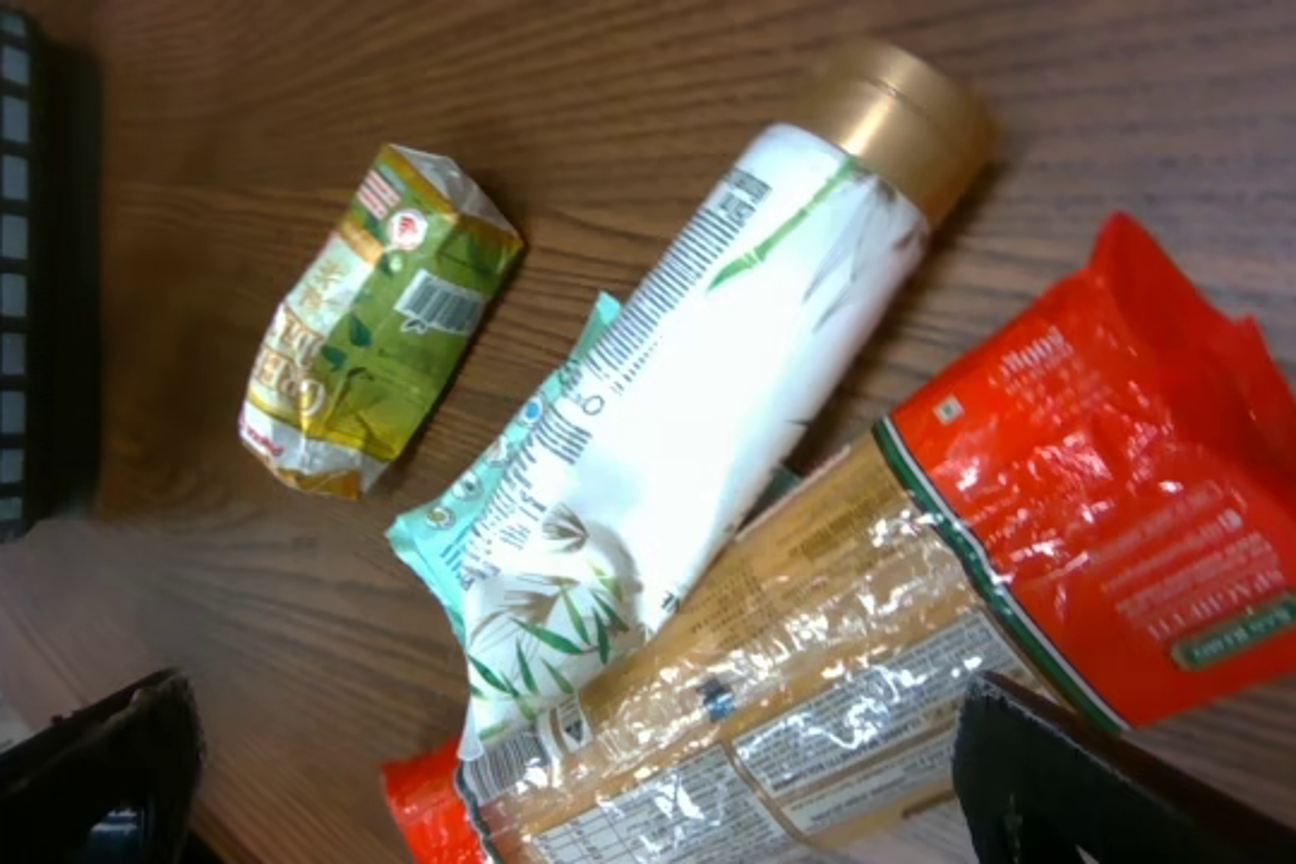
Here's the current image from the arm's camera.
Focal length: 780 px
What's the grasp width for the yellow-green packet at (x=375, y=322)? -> Roughly 6.5 cm.
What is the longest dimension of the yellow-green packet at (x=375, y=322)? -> It's about 13.4 cm long.
